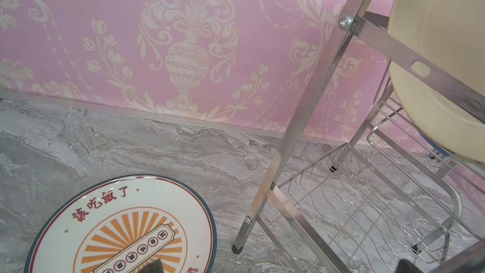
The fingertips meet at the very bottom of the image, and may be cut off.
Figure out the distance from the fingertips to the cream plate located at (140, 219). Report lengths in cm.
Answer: Looks like 31.8 cm.
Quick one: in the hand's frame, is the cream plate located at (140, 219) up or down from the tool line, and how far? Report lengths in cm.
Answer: Shift 16.3 cm down.
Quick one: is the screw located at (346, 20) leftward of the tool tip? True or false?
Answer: False
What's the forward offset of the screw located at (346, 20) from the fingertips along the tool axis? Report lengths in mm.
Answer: It's 124 mm.
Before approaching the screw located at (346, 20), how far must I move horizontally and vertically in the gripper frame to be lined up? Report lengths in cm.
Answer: It's 4.8 cm right and 8.1 cm up in the gripper's frame.
